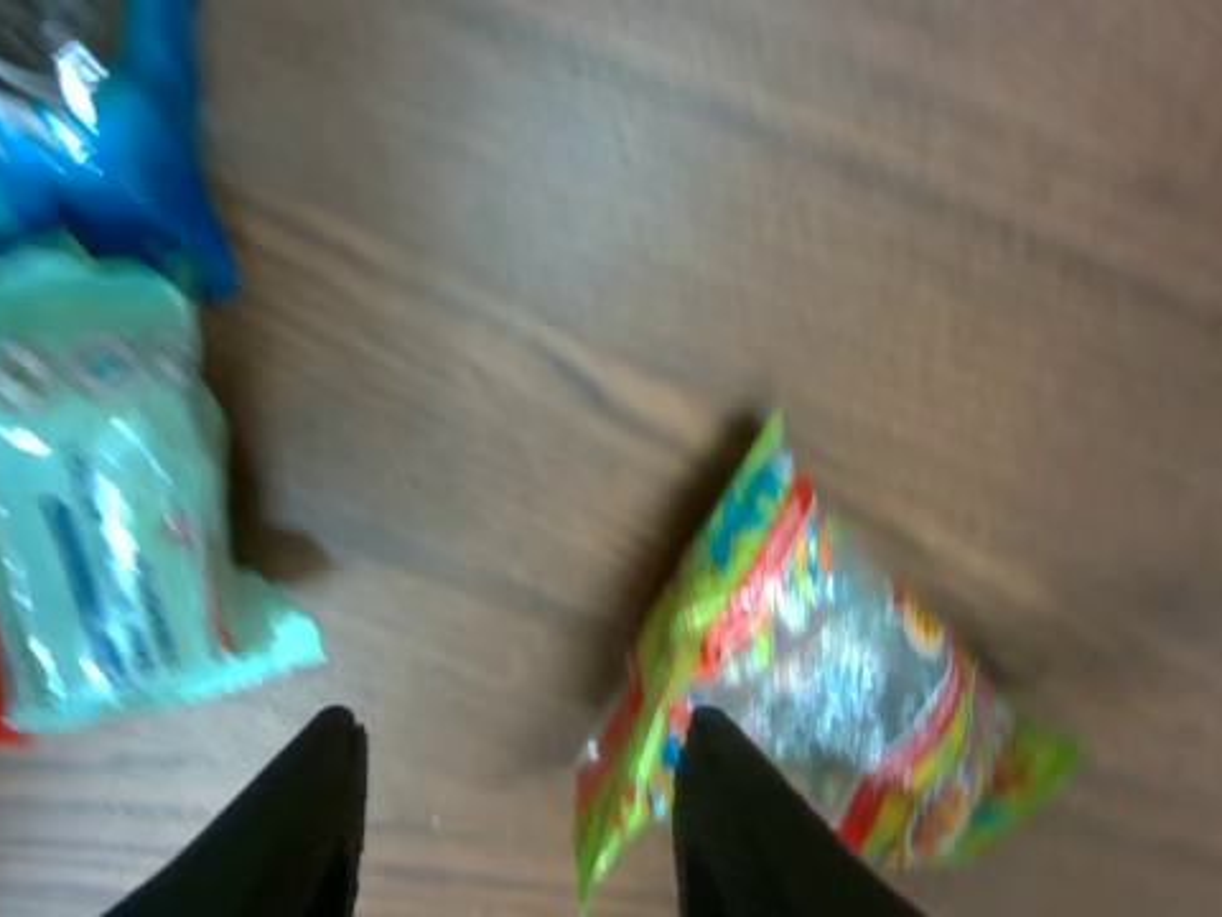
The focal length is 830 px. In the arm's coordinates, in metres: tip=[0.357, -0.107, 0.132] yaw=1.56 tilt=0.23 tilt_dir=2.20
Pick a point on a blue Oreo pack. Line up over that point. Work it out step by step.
Blue Oreo pack: at (67, 85)
Going straight down, the gripper lands at: (411, 422)
Gap right in the image ≈ -0.068 m
Gap up in the image ≈ 0.080 m
Image right, in the arm's axes = (cos(yaw), sin(yaw)) = (cos(1.56), sin(1.56)) = (0.011, 1.000)
Image up, in the arm's axes = (-sin(yaw), cos(yaw)) = (-1.000, 0.011)
Move = gap right × image right + gap up × image up = -0.068 × (0.011, 1.000) + 0.080 × (-1.000, 0.011) = (-0.081, -0.067) m
Goal = tip + move = (0.357, -0.107) + (-0.081, -0.067) = (0.276, -0.174) m
Distance to move = √((-0.081)² + (-0.067)²) = 0.105 m
Already lined up (within 0.02 m)? 0.105 ≥ 0.02, so no
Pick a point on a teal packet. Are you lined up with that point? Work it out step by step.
Teal packet: at (34, 352)
Going straight down, the gripper lands at: (411, 422)
Gap right in the image ≈ -0.077 m
Gap up in the image ≈ 0.030 m
Image right, in the arm's axes = (cos(yaw), sin(yaw)) = (cos(1.56), sin(1.56)) = (0.011, 1.000)
Image up, in the arm's axes = (-sin(yaw), cos(yaw)) = (-1.000, 0.011)
Move = gap right × image right + gap up × image up = -0.077 × (0.011, 1.000) + 0.030 × (-1.000, 0.011) = (-0.031, -0.077) m
Goal = tip + move = (0.357, -0.107) + (-0.031, -0.077) = (0.326, -0.184) m
Distance to move = √((-0.031)² + (-0.077)²) = 0.083 m
Lined up (within 0.02 m)? 0.083 ≥ 0.02, so no
